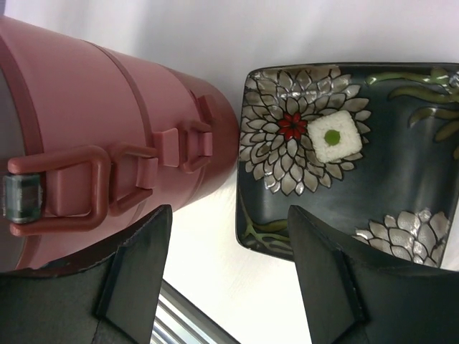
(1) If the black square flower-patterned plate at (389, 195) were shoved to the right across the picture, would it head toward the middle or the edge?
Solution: The edge
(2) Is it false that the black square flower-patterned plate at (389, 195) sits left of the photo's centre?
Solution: Yes
